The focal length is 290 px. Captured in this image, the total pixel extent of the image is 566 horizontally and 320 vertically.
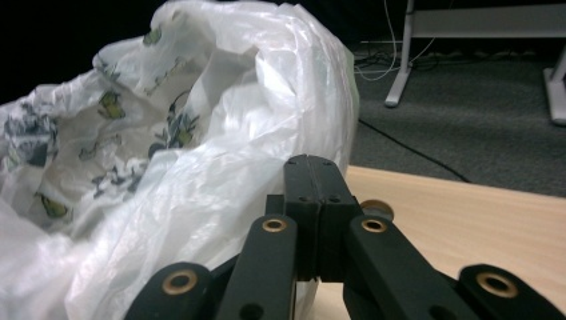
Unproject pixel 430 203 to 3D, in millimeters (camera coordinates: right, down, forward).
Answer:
(202, 60, 394)

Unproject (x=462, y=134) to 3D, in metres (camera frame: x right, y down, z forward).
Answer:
(0.874, -0.124, 1.399)

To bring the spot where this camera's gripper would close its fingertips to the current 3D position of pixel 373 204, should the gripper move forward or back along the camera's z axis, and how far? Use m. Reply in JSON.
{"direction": "forward", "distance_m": 0.299}

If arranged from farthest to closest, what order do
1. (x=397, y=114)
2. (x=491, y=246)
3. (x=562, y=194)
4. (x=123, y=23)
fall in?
1. (x=397, y=114)
2. (x=123, y=23)
3. (x=562, y=194)
4. (x=491, y=246)

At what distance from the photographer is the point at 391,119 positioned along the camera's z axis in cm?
157.1

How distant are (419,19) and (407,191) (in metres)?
1.610

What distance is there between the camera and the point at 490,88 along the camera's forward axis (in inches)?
64.10

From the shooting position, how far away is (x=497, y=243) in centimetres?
33.7

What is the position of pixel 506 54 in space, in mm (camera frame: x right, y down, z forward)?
(1435, -677, 1841)

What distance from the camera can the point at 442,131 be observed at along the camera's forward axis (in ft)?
4.718

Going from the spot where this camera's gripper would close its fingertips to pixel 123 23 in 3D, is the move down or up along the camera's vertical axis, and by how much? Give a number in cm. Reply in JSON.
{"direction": "up", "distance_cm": 63.3}

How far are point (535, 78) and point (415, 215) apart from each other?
185.5 centimetres

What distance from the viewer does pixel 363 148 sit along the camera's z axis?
1.438 metres

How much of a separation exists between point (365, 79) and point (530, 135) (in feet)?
3.114

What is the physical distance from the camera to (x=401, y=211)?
0.392m

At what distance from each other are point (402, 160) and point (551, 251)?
104.8 cm

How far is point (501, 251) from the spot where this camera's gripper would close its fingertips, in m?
0.340

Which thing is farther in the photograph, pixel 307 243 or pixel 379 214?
pixel 379 214

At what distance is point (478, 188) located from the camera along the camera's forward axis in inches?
15.69

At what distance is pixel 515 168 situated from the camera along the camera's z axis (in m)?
1.198

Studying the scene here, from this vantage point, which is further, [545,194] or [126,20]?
[126,20]

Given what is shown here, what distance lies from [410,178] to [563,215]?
0.576 feet

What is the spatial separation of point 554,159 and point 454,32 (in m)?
0.845

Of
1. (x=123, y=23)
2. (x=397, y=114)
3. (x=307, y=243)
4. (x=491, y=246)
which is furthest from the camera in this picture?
(x=397, y=114)

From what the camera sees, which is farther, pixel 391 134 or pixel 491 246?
pixel 391 134

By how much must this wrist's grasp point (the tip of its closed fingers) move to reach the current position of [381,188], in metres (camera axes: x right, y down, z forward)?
(0.137, 0.036, 0.316)

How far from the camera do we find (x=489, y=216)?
0.364 meters
